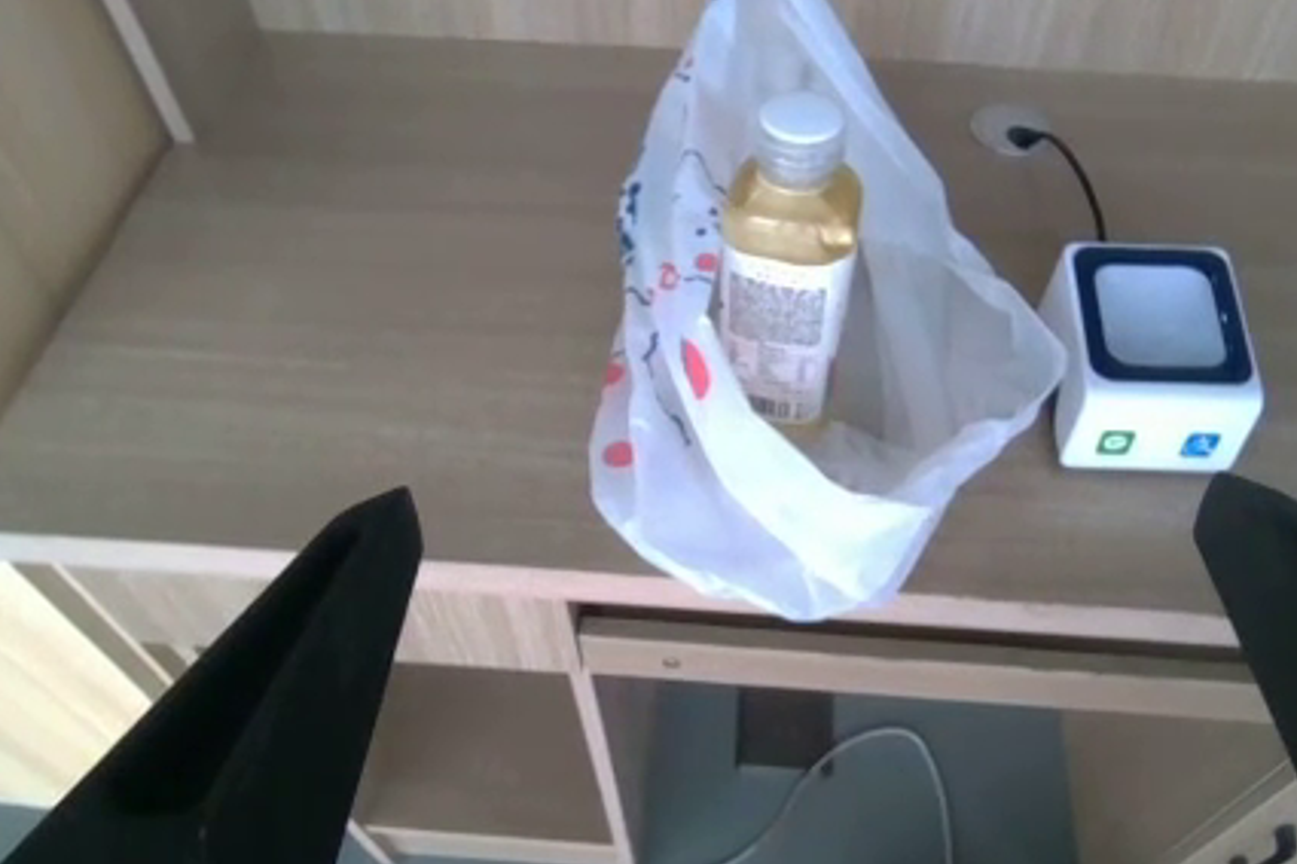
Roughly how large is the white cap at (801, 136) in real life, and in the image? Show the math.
True size ≈ 3.9 cm
Edges: (801, 93), (801, 187)
Size in pixels = 187 - 93 = 94 px
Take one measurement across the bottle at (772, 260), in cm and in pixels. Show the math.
True size ≈ 5.5 cm
Edges: (724, 255), (852, 269)
Size in pixels = √((852 - 724)² + (269 - 255)²) = 129 px
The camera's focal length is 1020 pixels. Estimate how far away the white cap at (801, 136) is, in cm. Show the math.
Depth = focal length × true size / size in pixels = 1020 × 3.9 / 94 = 42.3 cm
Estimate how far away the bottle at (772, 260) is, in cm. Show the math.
Depth = focal length × true size / size in pixels = 1020 × 5.5 / 129 = 43.5 cm
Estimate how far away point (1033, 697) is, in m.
0.60
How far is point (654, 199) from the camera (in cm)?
48.1
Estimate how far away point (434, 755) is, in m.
1.02
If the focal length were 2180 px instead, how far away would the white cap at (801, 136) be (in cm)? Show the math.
Depth = focal length × true size / size in pixels = 2180 × 3.9 / 94 = 90.4 cm
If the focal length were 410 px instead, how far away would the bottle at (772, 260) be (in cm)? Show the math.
Depth = focal length × true size / size in pixels = 410 × 5.5 / 129 = 17.5 cm
